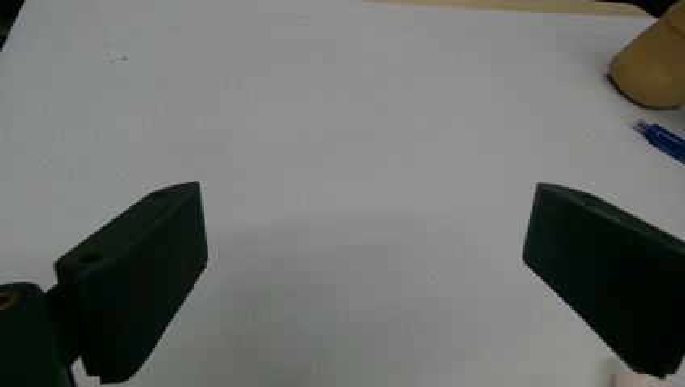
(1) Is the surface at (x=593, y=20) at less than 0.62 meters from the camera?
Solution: yes
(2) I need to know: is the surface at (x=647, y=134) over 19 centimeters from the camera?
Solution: yes
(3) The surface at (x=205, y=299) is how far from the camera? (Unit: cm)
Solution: ~14.9 centimeters
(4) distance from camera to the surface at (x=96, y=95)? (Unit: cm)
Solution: ~20.2 centimeters
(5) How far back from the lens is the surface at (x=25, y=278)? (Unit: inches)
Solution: ~5.5 inches
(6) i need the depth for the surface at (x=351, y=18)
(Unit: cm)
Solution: ~31.7 centimeters
